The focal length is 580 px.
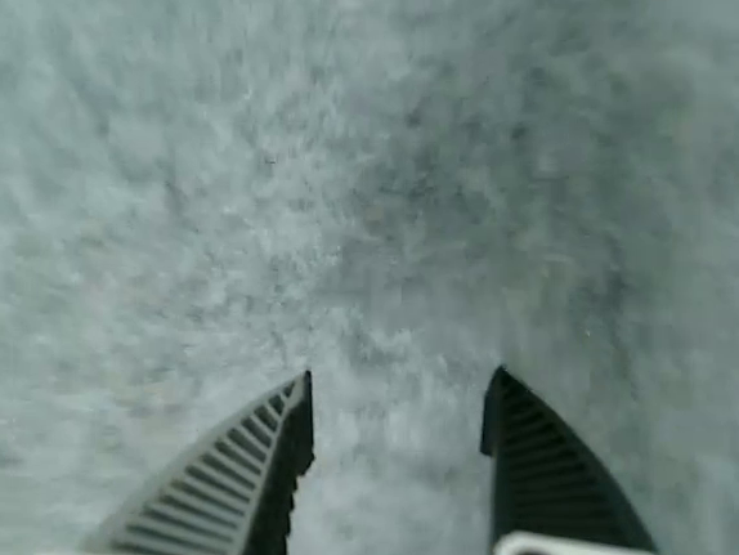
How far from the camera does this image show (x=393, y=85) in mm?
164

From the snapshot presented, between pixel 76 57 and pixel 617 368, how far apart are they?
179 millimetres

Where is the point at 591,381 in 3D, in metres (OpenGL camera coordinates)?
(0.066, -0.031, -0.174)

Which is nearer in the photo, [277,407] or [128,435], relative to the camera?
[277,407]

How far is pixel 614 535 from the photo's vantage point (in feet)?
0.258

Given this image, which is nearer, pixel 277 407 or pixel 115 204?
pixel 277 407

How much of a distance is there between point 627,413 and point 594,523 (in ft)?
0.347

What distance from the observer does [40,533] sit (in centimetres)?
17.8

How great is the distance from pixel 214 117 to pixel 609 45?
0.367 ft

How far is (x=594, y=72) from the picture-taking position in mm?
164

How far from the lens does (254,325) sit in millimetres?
170

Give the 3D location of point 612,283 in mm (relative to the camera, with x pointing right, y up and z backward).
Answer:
(71, -2, -171)

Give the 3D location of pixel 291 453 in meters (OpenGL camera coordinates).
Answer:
(-0.014, -0.032, -0.106)

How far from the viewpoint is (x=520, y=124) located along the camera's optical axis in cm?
16.5

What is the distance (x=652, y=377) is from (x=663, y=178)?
58 mm

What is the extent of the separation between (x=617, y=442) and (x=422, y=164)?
102 mm

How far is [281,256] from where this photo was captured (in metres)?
0.168

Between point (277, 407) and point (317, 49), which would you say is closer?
point (277, 407)

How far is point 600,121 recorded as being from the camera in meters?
0.166

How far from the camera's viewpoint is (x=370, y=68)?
16.3 centimetres
